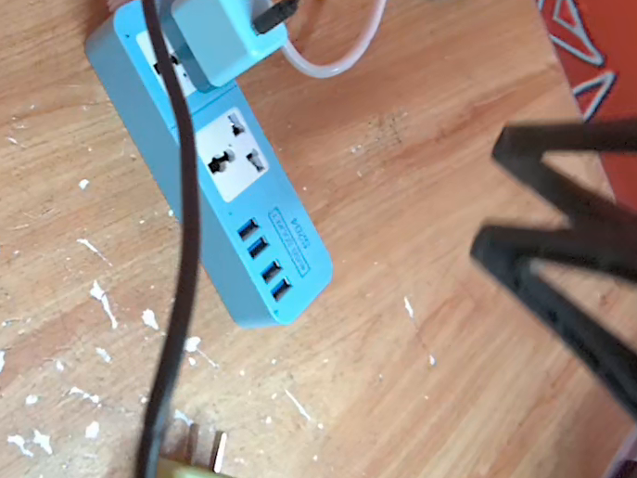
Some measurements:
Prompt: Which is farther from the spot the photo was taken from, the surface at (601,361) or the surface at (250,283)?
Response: surface at (250,283)

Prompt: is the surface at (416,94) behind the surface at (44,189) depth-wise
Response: yes

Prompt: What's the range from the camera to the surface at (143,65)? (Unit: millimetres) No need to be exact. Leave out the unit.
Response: 264

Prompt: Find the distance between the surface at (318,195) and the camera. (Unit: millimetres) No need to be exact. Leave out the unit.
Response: 372

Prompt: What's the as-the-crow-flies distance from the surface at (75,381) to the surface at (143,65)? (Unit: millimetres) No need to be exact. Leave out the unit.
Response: 132

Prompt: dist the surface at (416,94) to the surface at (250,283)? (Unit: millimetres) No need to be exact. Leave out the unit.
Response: 217

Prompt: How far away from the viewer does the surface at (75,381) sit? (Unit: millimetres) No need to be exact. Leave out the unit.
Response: 256

